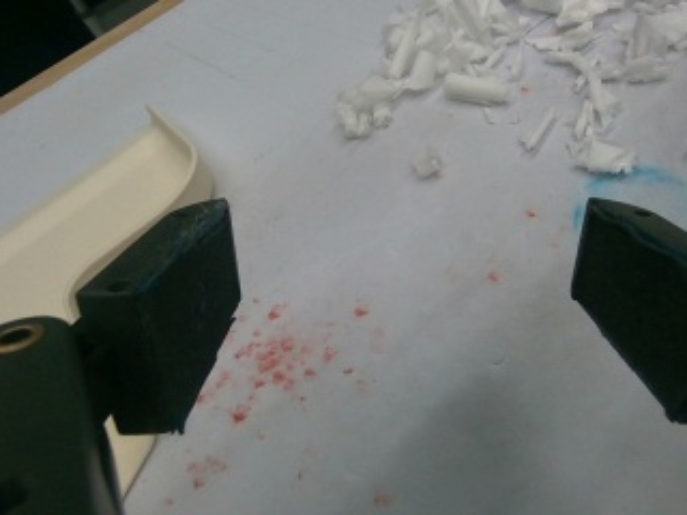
In this image, the depth of point (582, 177) is roughly 163 mm.
In this image, the depth of point (393, 359) is roughly 146 mm.
In this image, the depth of point (404, 458) is roughly 128 mm.
In this image, the depth of point (28, 204) is roughly 268 mm.
In this image, the depth of point (516, 31) is roughly 219 mm.
In this image, the depth of point (591, 144) is roughly 168 mm.
The straight-line distance between point (393, 359) and point (516, 31) is 174 mm.
In this image, the depth of point (357, 252) is roughly 175 mm.
